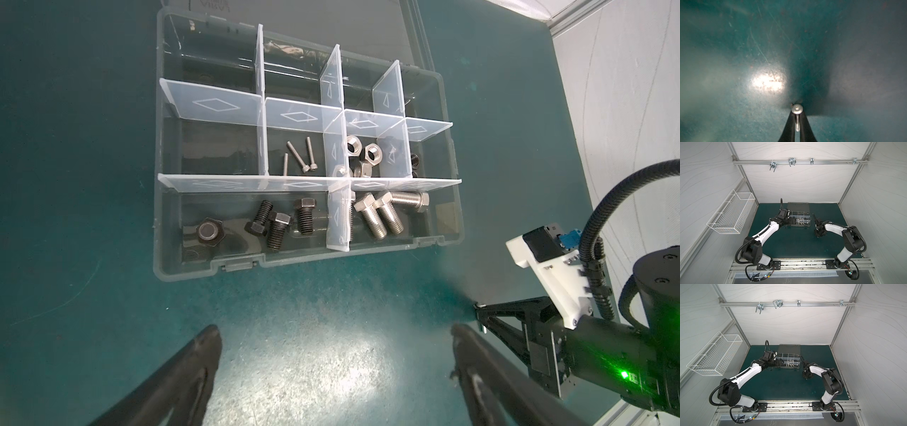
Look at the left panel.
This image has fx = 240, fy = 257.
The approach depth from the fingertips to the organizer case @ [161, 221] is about 8 centimetres.
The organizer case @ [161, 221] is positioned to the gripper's left.
